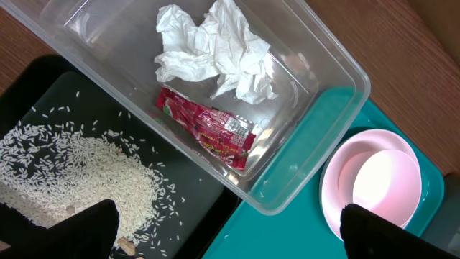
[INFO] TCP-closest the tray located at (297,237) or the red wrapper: the red wrapper
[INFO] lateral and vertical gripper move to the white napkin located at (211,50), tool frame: left by 2.2 centimetres / up by 3.8 centimetres
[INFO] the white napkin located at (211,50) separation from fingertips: 20.9 centimetres
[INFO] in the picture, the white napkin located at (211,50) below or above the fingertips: above
